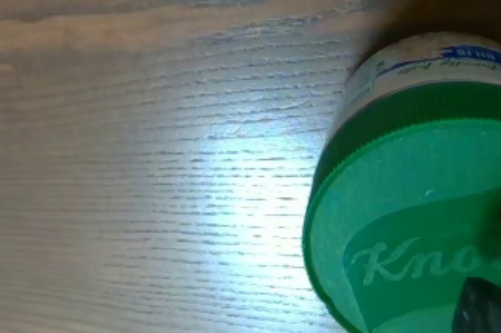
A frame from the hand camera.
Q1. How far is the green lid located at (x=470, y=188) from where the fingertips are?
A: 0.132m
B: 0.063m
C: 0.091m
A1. B

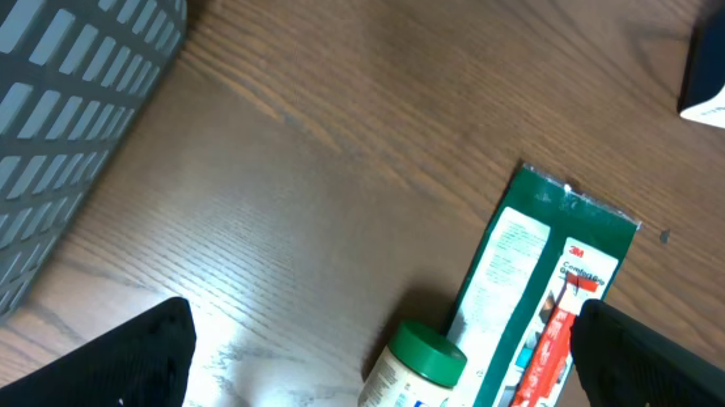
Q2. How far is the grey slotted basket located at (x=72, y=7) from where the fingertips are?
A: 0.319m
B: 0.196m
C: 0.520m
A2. B

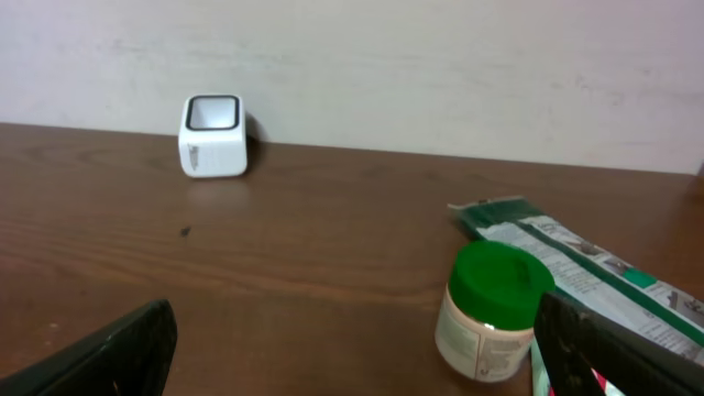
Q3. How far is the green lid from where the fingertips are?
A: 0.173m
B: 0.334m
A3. A

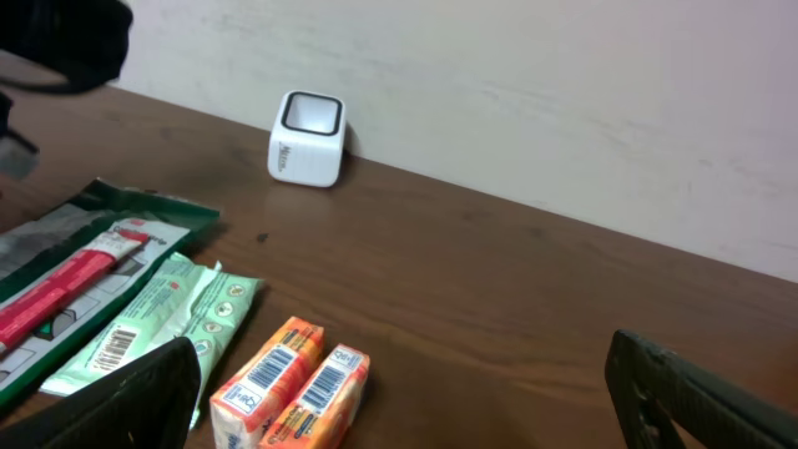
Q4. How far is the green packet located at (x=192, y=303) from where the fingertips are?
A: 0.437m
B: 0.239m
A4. B

